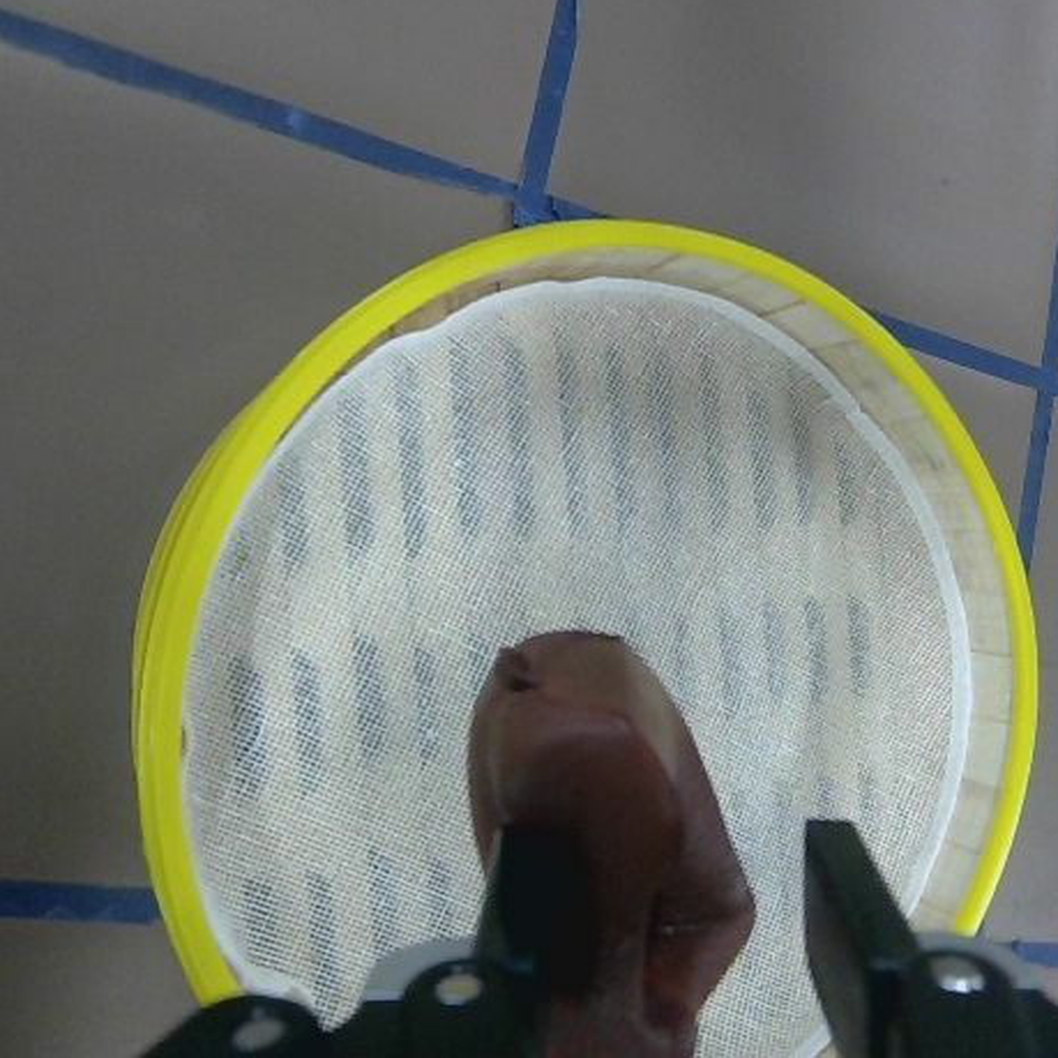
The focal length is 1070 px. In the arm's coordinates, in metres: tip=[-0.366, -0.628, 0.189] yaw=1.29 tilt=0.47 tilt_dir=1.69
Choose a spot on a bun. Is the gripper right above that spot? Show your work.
Bun: pixel (602, 794)
Spot straight below the gripper: (676, 892)
Offset right in the picture: about -0.015 m
Offset up in the picture: about 0.017 m
Picture right, in the arm's axes = (cos(yaw), sin(yaw)) = (cos(1.29), sin(1.29)) = (0.277, 0.961)
Picture up, in the arm's axes = (-sin(yaw), cos(yaw)) = (-0.961, 0.277)
Move = offset right * picture right + offset up * picture up = -0.015 * (0.277, 0.961) + 0.017 * (-0.961, 0.277) = (-0.020, -0.010) m
New position = tip + move = (-0.366, -0.628) + (-0.020, -0.010) = (-0.386, -0.638) m
Distance to move = sqrt((-0.020)^2 + (-0.010)^2) = 0.022 m
Lined up (within 0.02 m)? 0.022 >= 0.02, so no
